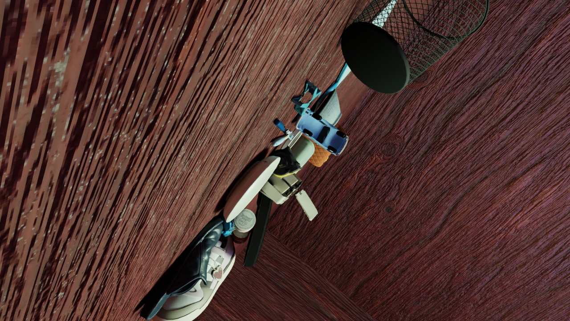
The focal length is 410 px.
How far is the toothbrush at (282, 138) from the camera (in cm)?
93.0
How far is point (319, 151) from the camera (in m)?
1.241
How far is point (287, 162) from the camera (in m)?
0.970
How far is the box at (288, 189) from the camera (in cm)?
105.7
